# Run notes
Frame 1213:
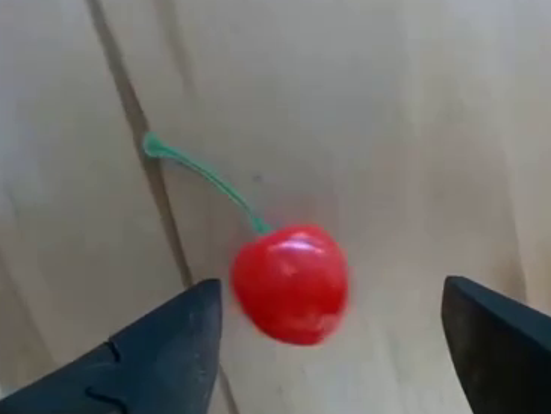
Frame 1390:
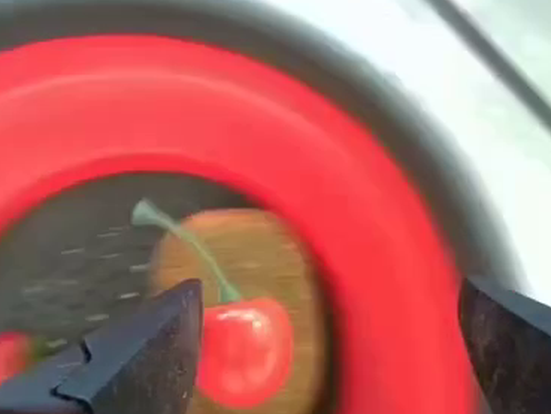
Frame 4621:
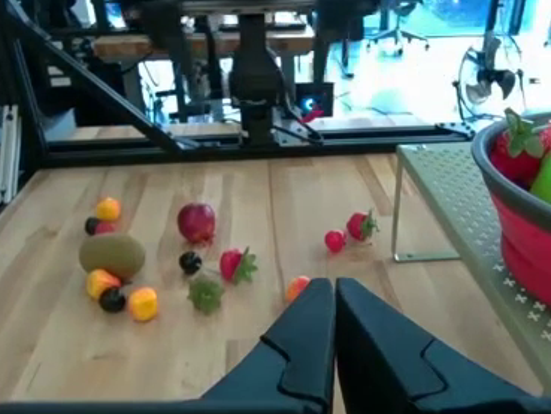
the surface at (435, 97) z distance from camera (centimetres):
335.4
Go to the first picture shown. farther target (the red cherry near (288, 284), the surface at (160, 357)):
red cherry near (288, 284)
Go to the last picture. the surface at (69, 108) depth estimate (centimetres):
91.7
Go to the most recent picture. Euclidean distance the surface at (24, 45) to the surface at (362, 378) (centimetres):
83.3
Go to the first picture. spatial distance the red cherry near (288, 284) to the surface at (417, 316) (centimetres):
4.4
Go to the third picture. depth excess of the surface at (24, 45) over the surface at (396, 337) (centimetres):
68.6
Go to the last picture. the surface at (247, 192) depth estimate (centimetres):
71.3
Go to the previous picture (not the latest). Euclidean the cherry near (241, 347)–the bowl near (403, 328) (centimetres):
5.3
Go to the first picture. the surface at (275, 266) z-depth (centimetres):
10.4
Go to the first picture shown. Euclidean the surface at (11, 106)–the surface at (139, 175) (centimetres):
2.8
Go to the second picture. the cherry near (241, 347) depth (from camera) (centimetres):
13.1
